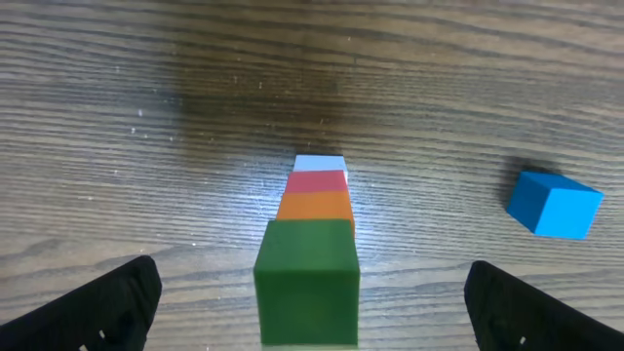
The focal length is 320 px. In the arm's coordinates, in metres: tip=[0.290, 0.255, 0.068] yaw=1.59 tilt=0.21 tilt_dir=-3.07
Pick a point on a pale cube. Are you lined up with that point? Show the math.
Pale cube: at (321, 162)
Spot straight below the gripper: (311, 276)
Offset right in the image ≈ 0.002 m
Offset up in the image ≈ 0.020 m
Image right, in the arm's axes = (cos(yaw), sin(yaw)) = (cos(1.59), sin(1.59)) = (-0.019, 1.000)
Image up, in the arm's axes = (-sin(yaw), cos(yaw)) = (-1.000, -0.019)
Move = offset right × image right + offset up × image up = 0.002 × (-0.019, 1.000) + 0.020 × (-1.000, -0.019) = (-0.020, 0.002) m
Goal = tip + move = (0.290, 0.255) + (-0.020, 0.002) = (0.270, 0.257) m
Distance to move = √((-0.020)² + 0.002²) = 0.02010 m
Lined up (within 0.02 m)? 0.02010 ≥ 0.02, so no
